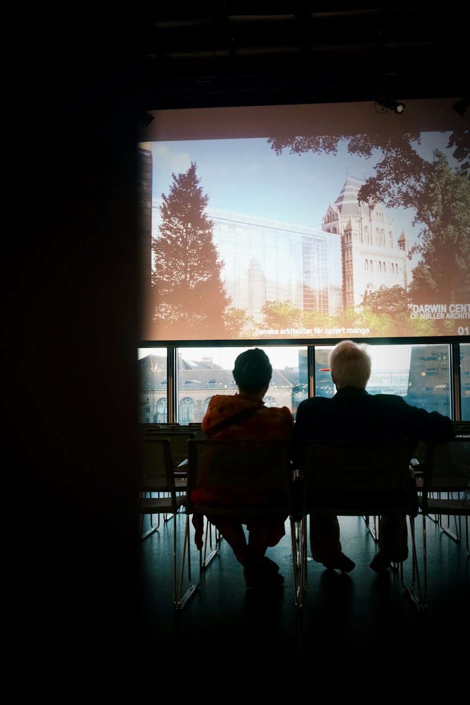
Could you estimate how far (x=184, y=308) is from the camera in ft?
22.0

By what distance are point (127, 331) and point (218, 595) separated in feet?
7.71

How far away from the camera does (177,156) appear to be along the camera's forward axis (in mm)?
6691

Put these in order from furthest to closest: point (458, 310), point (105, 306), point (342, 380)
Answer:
point (458, 310), point (342, 380), point (105, 306)

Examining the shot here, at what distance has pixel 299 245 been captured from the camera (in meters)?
6.59

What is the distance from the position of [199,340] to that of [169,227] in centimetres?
147

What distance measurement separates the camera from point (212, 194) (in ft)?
21.9

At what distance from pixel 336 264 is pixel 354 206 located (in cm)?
75

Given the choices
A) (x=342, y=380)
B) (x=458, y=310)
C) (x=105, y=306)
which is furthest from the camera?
(x=458, y=310)

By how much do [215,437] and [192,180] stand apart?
4.50 m

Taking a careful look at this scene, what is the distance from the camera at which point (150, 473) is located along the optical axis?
10.7ft

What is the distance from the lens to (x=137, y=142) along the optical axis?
1119 mm

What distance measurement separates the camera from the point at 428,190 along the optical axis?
645 centimetres

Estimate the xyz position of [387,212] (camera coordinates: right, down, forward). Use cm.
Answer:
(187, -173, 652)

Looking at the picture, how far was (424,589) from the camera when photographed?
275 centimetres

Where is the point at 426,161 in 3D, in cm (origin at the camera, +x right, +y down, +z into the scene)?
(235, -233, 647)

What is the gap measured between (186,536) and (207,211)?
461 cm

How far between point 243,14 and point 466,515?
16.1ft

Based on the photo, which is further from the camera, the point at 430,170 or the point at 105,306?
the point at 430,170

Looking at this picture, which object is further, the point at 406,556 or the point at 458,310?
the point at 458,310

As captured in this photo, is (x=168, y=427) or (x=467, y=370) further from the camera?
(x=467, y=370)

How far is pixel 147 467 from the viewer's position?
3.24 metres

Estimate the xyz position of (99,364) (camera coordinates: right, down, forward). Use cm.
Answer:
(-27, 2, 104)
